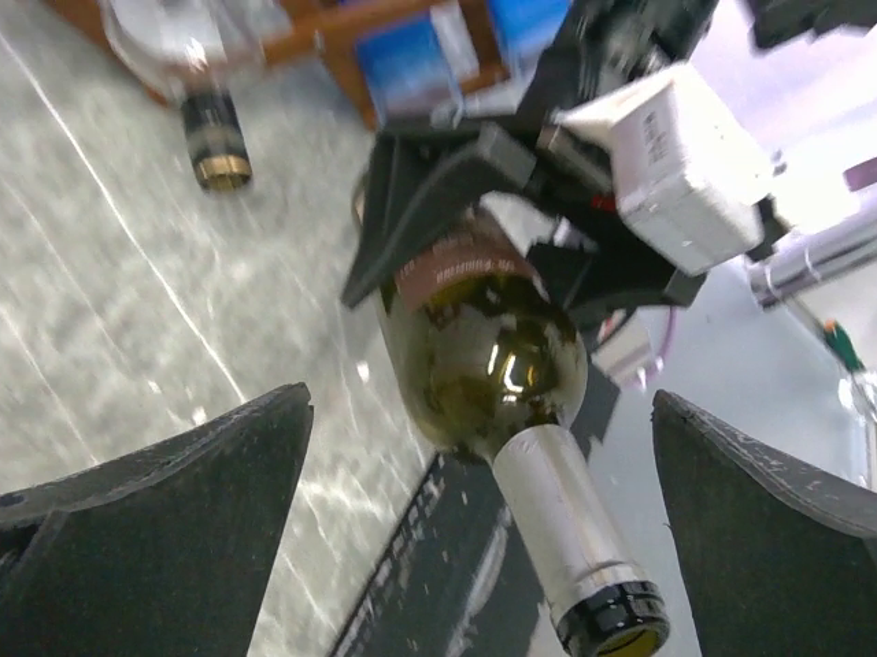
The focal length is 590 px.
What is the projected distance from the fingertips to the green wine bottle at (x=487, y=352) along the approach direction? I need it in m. That'd be 0.04 metres.
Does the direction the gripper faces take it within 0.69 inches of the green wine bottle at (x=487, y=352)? No
